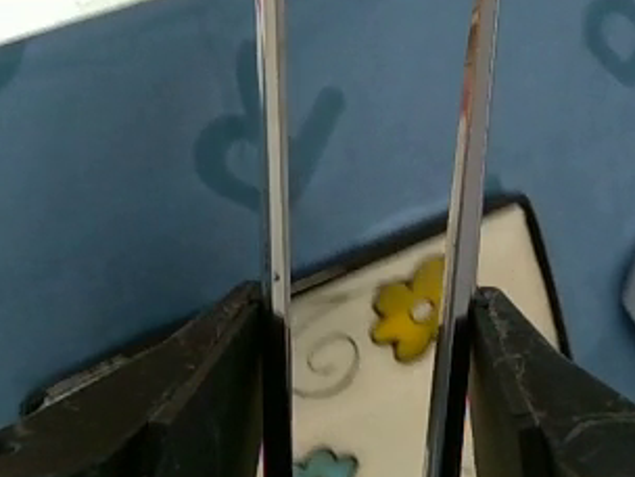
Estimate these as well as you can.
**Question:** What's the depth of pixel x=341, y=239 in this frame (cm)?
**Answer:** 33.0

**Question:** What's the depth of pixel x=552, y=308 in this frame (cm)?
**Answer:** 35.1

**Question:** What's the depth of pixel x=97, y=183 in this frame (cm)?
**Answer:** 29.4

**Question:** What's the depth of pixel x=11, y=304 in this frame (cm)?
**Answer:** 29.6

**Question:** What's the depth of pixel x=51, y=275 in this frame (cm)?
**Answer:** 29.8

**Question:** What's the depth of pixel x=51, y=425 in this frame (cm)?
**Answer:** 8.8

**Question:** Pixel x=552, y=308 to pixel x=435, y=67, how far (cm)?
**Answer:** 11.6

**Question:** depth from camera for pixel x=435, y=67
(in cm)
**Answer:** 32.4

